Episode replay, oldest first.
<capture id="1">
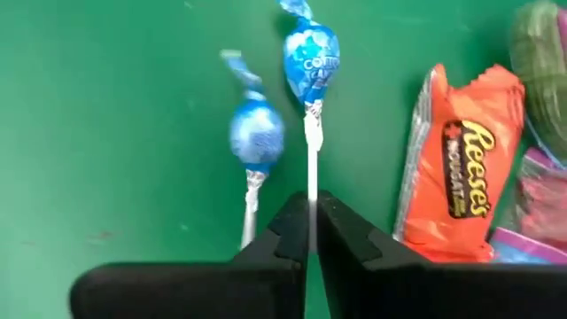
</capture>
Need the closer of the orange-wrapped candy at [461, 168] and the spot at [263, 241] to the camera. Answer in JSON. {"answer": "spot at [263, 241]"}
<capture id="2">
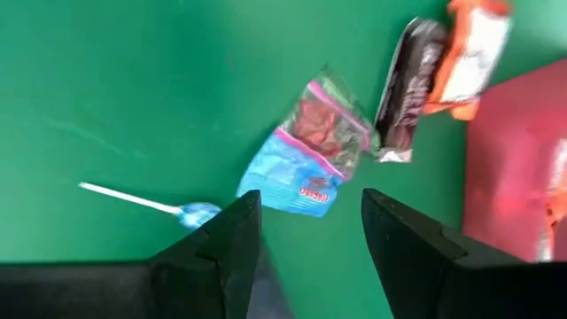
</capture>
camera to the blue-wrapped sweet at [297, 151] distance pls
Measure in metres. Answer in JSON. {"answer_m": 0.178}
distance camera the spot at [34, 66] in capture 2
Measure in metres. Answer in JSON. {"answer_m": 0.134}
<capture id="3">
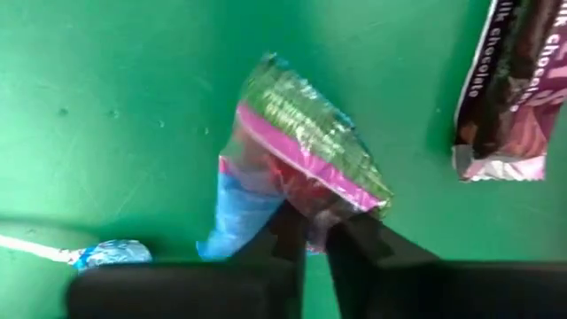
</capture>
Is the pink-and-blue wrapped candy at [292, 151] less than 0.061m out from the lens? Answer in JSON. {"answer": false}
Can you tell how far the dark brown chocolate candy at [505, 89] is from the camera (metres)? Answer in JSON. {"answer_m": 0.078}
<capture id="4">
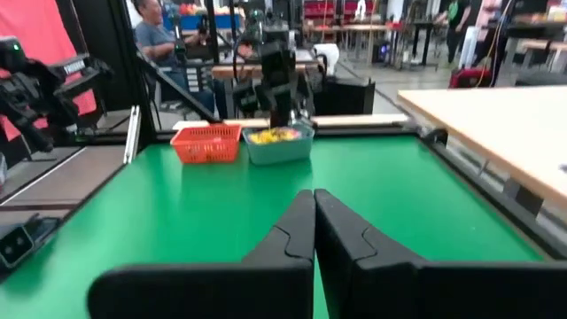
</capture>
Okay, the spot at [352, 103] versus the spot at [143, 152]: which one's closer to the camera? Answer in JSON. {"answer": "spot at [143, 152]"}
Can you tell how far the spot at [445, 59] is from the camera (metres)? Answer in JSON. {"answer_m": 4.668}
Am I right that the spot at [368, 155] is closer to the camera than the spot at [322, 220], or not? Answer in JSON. {"answer": false}
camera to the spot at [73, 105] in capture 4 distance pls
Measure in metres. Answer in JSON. {"answer_m": 0.906}
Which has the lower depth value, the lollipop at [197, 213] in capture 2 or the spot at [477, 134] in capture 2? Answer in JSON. {"answer": "lollipop at [197, 213] in capture 2"}
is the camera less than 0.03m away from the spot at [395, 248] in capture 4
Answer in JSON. {"answer": false}
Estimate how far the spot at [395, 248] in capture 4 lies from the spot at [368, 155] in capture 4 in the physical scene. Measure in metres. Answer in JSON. {"answer_m": 0.667}
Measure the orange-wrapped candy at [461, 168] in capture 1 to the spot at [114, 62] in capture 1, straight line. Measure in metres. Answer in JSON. {"answer_m": 0.131}
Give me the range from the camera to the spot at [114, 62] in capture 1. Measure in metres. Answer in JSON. {"answer_m": 0.109}
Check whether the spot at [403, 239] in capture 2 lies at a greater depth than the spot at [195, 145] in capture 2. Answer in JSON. {"answer": false}
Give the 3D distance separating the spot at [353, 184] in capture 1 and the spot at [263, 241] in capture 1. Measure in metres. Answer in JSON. {"answer_m": 0.057}
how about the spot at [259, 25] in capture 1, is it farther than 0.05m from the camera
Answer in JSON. {"answer": true}
